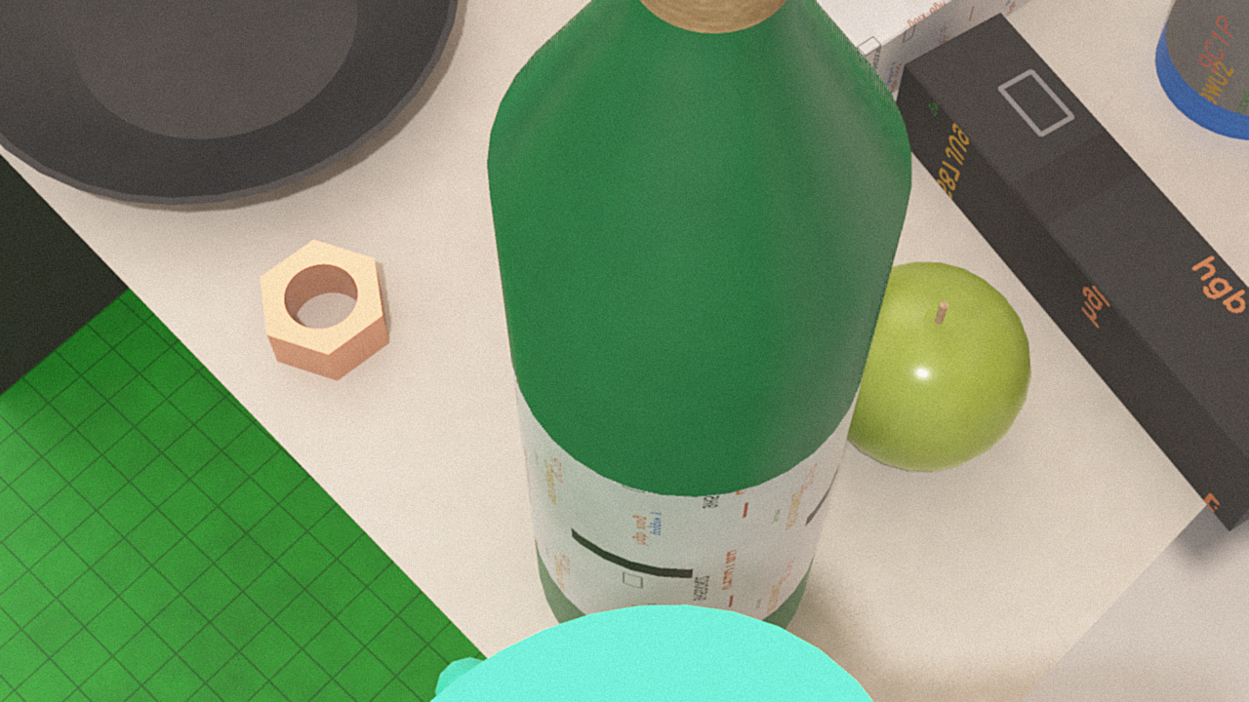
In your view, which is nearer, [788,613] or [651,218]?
[651,218]

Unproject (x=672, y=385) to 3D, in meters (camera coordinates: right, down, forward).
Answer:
(0.010, 0.007, 0.365)

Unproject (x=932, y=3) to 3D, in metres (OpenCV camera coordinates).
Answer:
(0.108, -0.122, 0.625)

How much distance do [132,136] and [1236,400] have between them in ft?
1.277

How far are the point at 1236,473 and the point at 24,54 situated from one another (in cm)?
44.6

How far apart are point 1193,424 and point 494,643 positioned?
23.2 centimetres

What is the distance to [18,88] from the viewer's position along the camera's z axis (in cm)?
64.0

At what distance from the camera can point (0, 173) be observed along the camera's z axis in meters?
1.409

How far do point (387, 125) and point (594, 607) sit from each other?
0.660ft

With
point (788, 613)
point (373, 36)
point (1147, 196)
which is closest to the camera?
point (788, 613)

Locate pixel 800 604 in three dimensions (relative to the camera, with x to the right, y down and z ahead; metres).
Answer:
(0.056, 0.081, 0.568)

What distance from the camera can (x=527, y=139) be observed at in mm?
351

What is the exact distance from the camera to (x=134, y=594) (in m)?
1.518

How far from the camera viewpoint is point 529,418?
1.425ft

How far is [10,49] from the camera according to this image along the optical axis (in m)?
0.649

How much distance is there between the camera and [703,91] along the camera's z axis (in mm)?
316

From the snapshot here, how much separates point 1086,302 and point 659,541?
21.0 cm

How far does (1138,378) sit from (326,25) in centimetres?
32.0

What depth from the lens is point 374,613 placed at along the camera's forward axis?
1510 millimetres

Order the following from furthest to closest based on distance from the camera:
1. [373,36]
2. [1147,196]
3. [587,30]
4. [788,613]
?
[373,36], [1147,196], [788,613], [587,30]

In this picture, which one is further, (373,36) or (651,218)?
(373,36)

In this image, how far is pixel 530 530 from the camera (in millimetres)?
579

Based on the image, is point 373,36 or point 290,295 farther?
point 373,36
